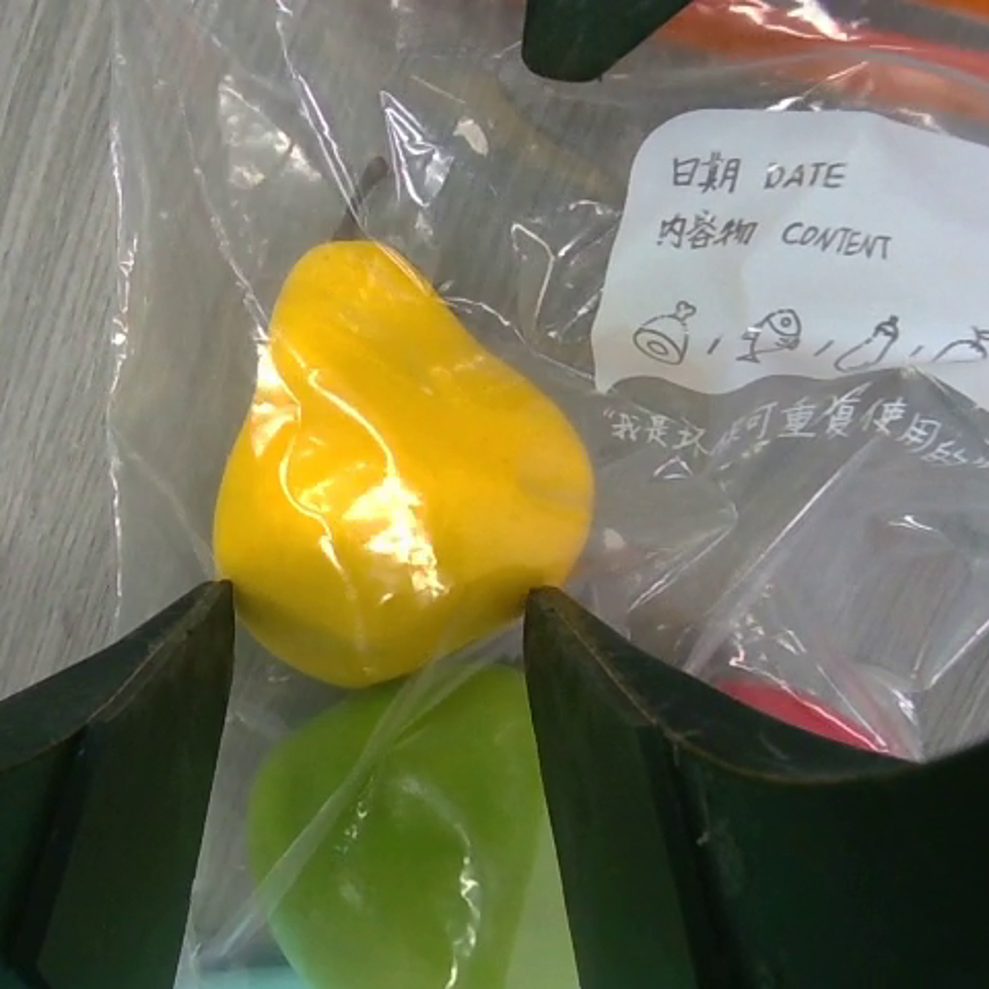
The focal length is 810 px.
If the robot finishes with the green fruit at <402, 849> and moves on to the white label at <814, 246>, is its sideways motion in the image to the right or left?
right
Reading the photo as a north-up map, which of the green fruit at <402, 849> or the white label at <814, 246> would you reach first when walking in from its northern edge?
the white label
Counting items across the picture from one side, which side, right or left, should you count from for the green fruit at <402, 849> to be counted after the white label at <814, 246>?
right
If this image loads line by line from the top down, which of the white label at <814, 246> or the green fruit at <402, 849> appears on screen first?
the white label
